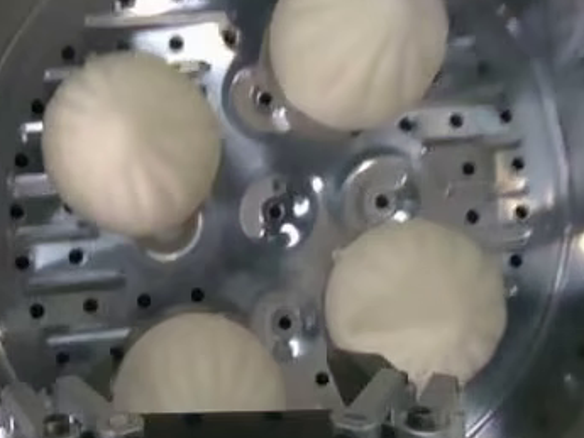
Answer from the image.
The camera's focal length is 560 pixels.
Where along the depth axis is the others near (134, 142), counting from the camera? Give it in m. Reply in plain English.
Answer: In this image, the depth of the others near (134, 142) is roughly 0.211 m.
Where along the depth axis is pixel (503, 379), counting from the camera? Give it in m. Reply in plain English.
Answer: In this image, the depth of pixel (503, 379) is roughly 0.256 m.
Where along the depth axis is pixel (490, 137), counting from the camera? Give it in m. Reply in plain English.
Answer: In this image, the depth of pixel (490, 137) is roughly 0.278 m.
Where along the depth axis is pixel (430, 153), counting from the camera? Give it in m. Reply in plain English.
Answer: In this image, the depth of pixel (430, 153) is roughly 0.273 m.
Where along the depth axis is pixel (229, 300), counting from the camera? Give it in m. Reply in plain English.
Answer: In this image, the depth of pixel (229, 300) is roughly 0.257 m.
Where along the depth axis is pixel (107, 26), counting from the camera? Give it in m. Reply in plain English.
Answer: In this image, the depth of pixel (107, 26) is roughly 0.242 m.
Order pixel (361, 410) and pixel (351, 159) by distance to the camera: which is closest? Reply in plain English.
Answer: Weighing pixel (361, 410) against pixel (351, 159) for camera distance, the nearer is pixel (361, 410).
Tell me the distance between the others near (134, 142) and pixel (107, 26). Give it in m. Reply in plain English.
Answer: The direct distance between the others near (134, 142) and pixel (107, 26) works out to 0.068 m.
